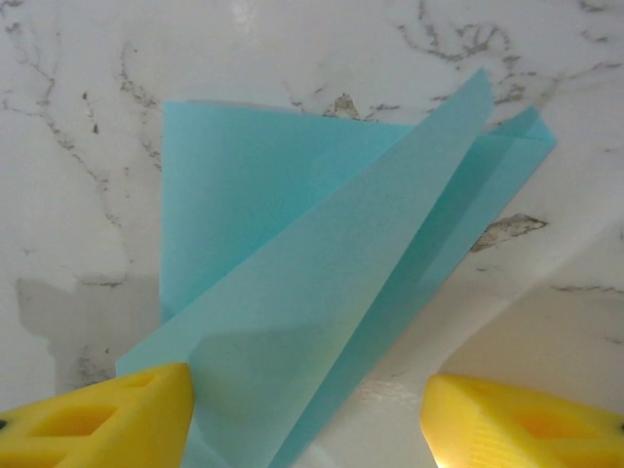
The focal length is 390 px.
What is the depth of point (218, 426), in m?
0.100
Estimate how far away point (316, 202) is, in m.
0.090
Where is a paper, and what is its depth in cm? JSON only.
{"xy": [313, 229], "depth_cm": 8.6}
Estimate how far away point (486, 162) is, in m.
0.076
